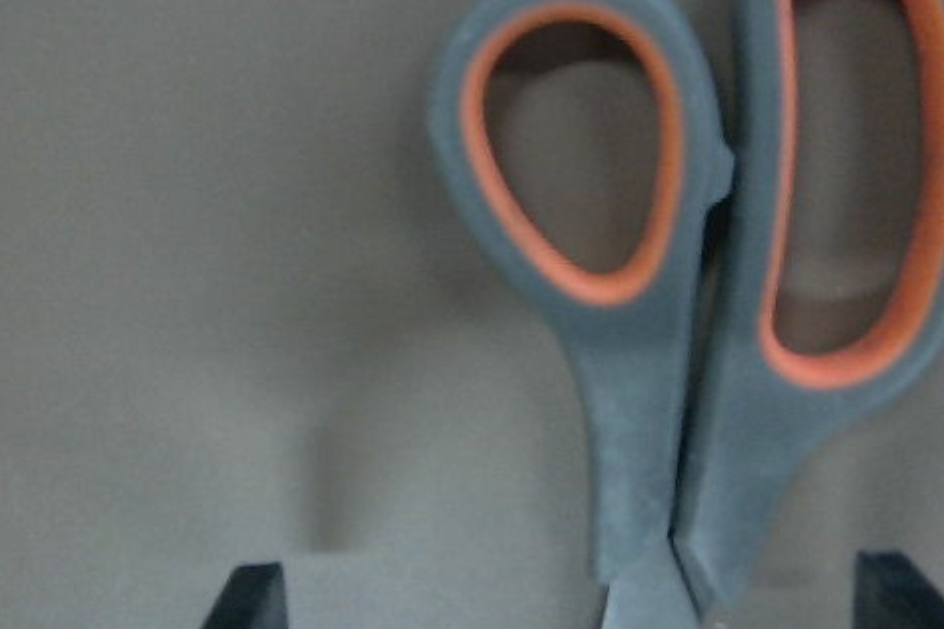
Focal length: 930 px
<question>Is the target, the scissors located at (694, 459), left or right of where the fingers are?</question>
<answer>Right, as far as I can tell.</answer>
